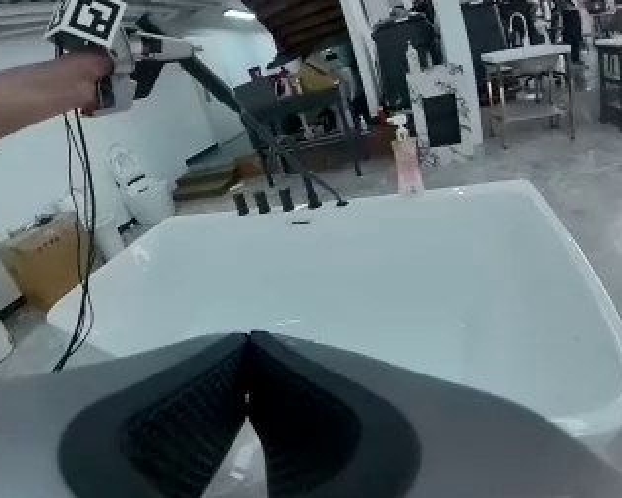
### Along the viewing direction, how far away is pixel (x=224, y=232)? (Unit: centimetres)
117.2 centimetres from the camera.

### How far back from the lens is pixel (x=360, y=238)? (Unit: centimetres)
I'd estimate 100.4 centimetres.

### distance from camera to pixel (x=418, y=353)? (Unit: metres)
0.983 metres or so.

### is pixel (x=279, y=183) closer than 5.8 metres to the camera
yes

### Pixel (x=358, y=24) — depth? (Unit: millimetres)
Maybe 2577 millimetres.

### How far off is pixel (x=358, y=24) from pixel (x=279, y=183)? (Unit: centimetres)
Roughly 190.6 centimetres.

